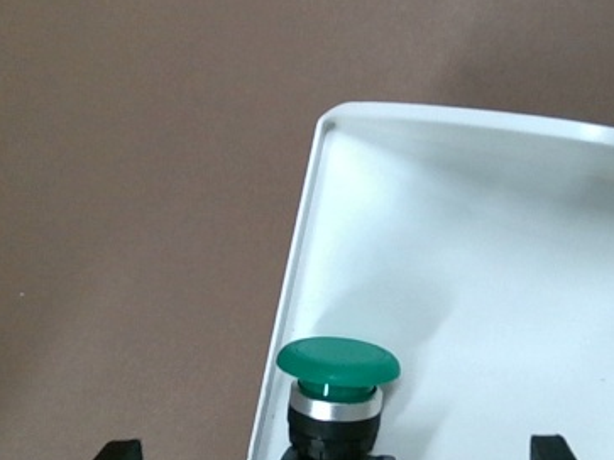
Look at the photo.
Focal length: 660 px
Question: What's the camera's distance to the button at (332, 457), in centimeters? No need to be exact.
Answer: Along the camera's viewing axis, the button at (332, 457) is 19cm out.

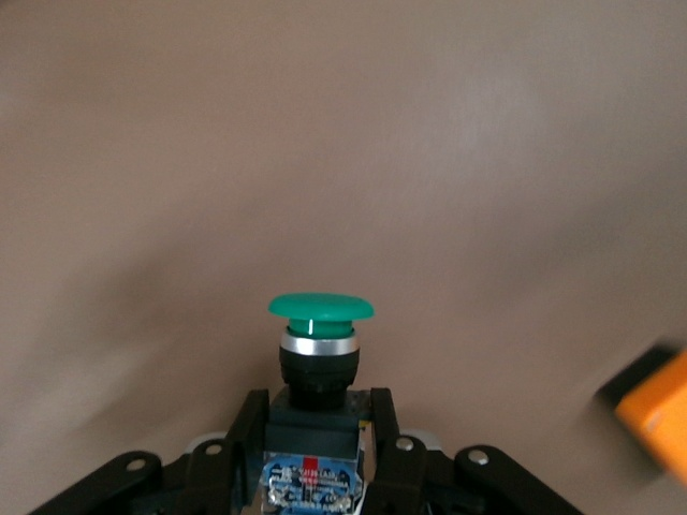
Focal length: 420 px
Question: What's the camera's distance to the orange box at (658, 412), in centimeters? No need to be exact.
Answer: Along the camera's viewing axis, the orange box at (658, 412) is 29cm out.

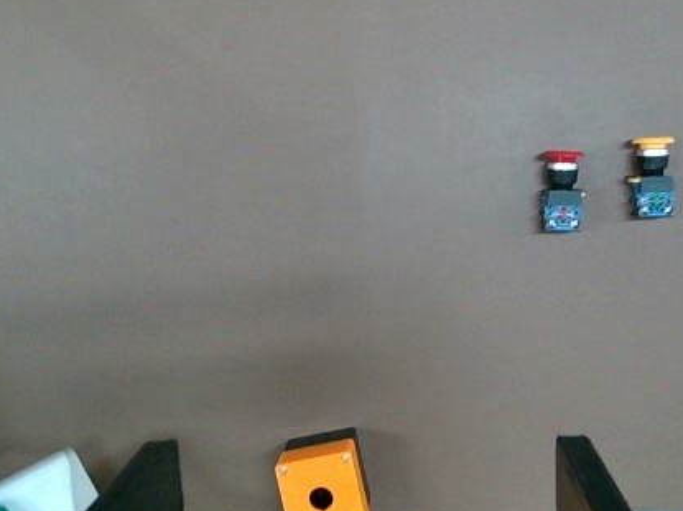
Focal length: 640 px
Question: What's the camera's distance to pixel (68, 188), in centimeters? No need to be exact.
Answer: Along the camera's viewing axis, pixel (68, 188) is 66cm out.

